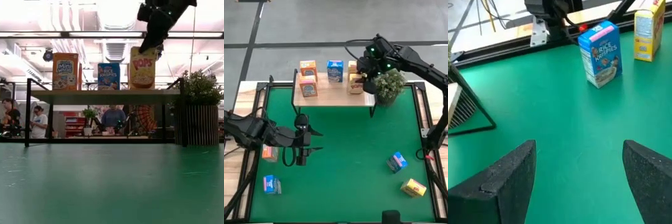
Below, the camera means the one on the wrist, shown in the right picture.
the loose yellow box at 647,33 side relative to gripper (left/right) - Right.
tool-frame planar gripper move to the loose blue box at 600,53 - Right: 70mm, then up: 15mm.
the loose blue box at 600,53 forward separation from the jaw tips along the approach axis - 352mm.
